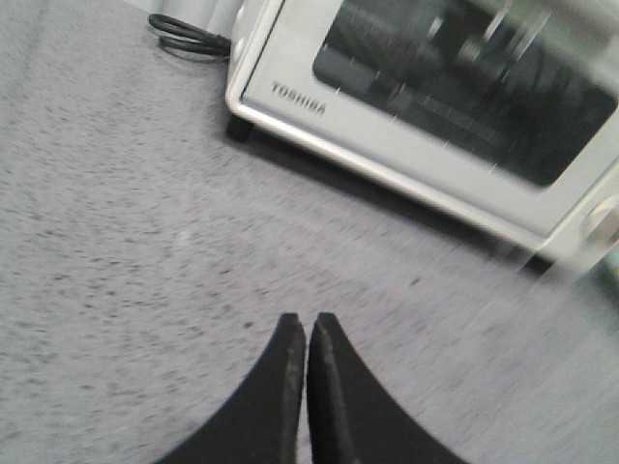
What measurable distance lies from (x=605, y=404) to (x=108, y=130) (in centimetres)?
35.8

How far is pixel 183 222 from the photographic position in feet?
0.818

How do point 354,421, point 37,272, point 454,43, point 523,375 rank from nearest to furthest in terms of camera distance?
1. point 354,421
2. point 37,272
3. point 523,375
4. point 454,43

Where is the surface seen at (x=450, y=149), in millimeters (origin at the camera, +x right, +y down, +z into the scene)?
(104, -47, 355)

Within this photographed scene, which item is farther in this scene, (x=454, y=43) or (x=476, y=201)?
(x=476, y=201)

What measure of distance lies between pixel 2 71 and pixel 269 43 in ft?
0.533

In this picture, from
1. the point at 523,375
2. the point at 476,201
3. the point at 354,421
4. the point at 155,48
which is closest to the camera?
the point at 354,421

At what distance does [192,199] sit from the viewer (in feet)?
0.892

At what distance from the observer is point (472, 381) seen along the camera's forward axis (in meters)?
0.257

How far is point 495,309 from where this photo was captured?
34.2 cm

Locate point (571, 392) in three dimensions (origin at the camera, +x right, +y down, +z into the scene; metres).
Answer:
(0.162, 0.112, 0.299)

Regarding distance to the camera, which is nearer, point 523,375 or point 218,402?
point 218,402

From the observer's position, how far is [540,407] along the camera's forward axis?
0.882ft

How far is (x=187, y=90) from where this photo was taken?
1.316 feet

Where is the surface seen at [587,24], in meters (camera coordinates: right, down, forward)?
(0.178, -0.121, 0.309)

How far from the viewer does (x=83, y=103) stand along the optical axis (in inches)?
11.91

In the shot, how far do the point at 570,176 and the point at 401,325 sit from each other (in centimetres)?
20.5

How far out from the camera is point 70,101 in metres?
0.297

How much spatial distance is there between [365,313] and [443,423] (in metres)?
0.065

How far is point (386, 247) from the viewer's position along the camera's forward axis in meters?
0.334

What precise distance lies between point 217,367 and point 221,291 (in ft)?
0.140

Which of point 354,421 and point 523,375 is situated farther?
point 523,375

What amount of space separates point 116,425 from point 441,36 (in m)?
0.288
